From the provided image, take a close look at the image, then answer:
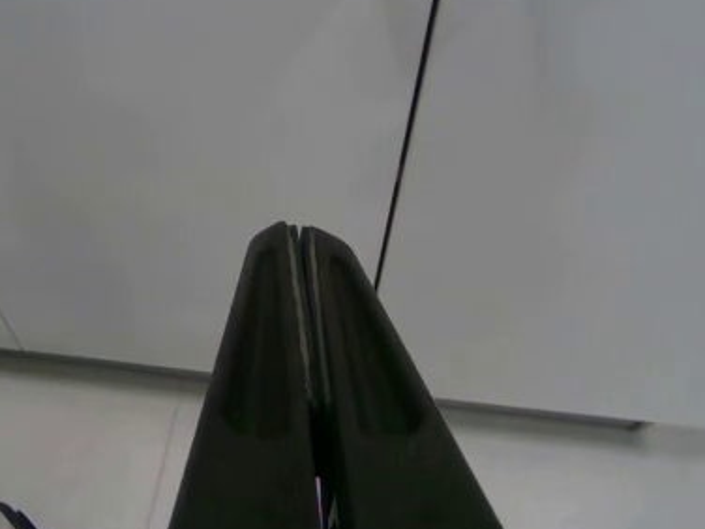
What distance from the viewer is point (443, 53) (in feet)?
1.235

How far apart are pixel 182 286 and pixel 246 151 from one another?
0.184 metres

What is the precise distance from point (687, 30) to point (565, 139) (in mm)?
88

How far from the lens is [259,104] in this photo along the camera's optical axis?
402 millimetres

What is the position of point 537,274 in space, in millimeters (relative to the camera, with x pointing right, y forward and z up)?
(150, 542, -9)

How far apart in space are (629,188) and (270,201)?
0.840 feet

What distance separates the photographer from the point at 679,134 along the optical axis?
1.399 feet

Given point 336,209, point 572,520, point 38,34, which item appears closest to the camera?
point 38,34

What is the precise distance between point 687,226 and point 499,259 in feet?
0.433

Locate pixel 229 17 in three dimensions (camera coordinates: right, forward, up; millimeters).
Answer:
(-73, 352, 146)

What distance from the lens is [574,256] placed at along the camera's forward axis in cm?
52.2

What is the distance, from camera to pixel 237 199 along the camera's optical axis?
0.471m

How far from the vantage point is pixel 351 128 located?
1.375 ft

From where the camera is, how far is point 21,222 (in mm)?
494

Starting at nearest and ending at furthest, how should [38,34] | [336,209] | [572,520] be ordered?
[38,34], [336,209], [572,520]

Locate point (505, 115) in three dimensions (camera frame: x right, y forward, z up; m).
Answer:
(0.095, 0.413, 0.096)

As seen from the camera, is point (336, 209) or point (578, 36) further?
point (336, 209)

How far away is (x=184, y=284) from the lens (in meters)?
0.561

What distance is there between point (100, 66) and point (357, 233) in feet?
0.766

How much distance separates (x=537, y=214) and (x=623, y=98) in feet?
0.353

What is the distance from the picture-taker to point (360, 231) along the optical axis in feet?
1.644

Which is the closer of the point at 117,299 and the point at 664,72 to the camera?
the point at 664,72

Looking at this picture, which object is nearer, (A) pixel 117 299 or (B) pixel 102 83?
(B) pixel 102 83
